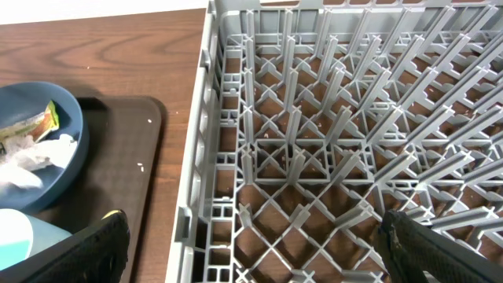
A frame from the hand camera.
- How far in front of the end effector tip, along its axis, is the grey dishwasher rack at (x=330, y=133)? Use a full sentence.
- The approach depth from the fingertips to the grey dishwasher rack at (x=330, y=133) is about 22.3 cm.
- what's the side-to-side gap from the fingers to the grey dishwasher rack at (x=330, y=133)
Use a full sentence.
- Lining my fingers up with the grey dishwasher rack at (x=330, y=133) takes a sideways move of 10.0 cm to the right.
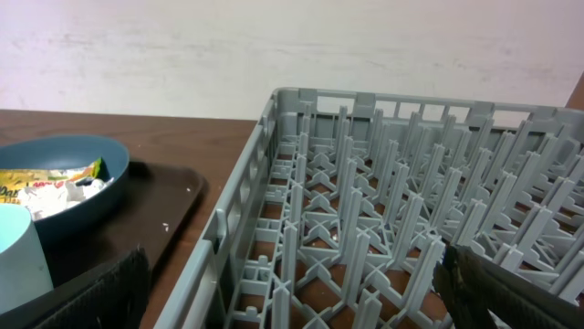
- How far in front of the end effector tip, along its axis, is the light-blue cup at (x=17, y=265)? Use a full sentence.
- The approach depth from the fingertips to the light-blue cup at (x=17, y=265) is about 8.7 cm.
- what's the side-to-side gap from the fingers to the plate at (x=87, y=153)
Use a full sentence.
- Lining my fingers up with the plate at (x=87, y=153) takes a sideways move of 28.5 cm to the left.
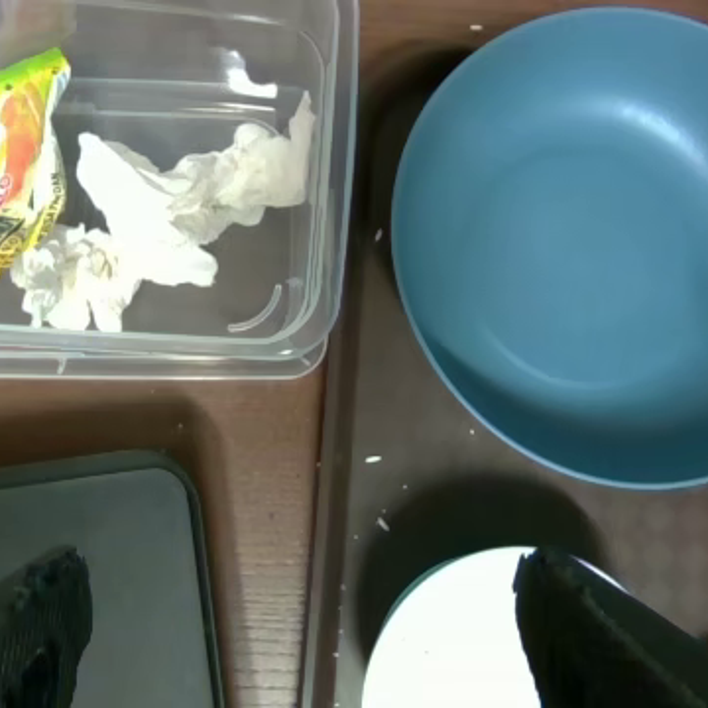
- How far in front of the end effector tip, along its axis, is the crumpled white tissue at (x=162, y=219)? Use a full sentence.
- The approach depth from the fingertips to the crumpled white tissue at (x=162, y=219) is about 18.4 cm.
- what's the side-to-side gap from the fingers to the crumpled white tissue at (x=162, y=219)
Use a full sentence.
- Lining my fingers up with the crumpled white tissue at (x=162, y=219) takes a sideways move of 5.6 cm to the left.
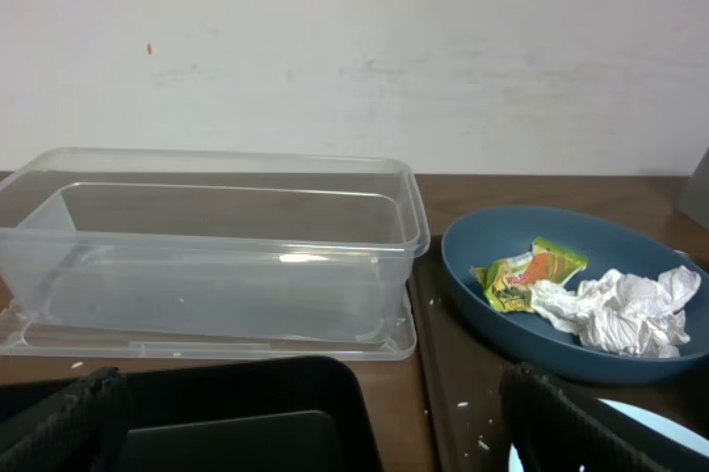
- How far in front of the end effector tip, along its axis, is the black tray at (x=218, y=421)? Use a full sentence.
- The approach depth from the fingertips to the black tray at (x=218, y=421) is about 12.0 cm.
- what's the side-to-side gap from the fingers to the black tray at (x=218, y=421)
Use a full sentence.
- Lining my fingers up with the black tray at (x=218, y=421) takes a sideways move of 6.0 cm to the left.
